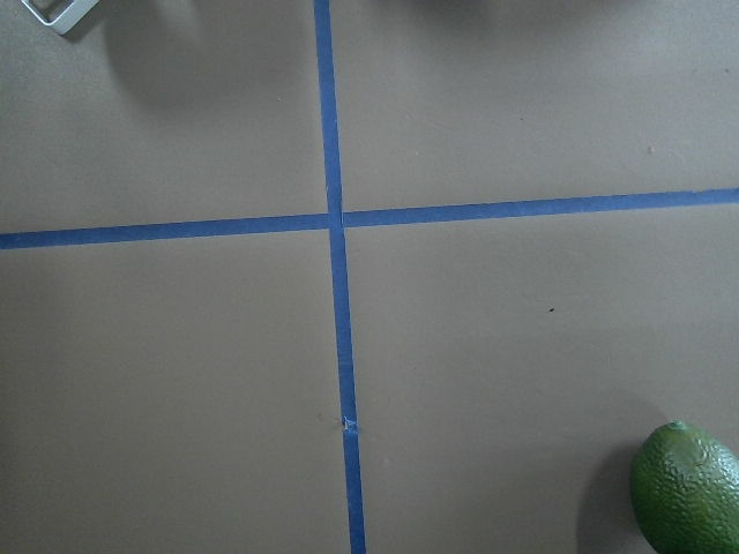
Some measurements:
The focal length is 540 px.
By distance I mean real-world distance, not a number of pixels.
the spot at (275, 219) to the spot at (251, 515) dist ... 194 millimeters.
camera range to the spot at (94, 42) ... 338 millimeters.
the spot at (275, 219) camera range ... 345 millimeters.
distance camera to the spot at (23, 267) ... 342 millimeters.
the spot at (251, 515) distance from lens ... 352 millimeters.
the spot at (299, 279) depth from viewpoint ... 347 millimeters.
true distance the spot at (261, 185) to the spot at (94, 42) ... 138 millimeters.
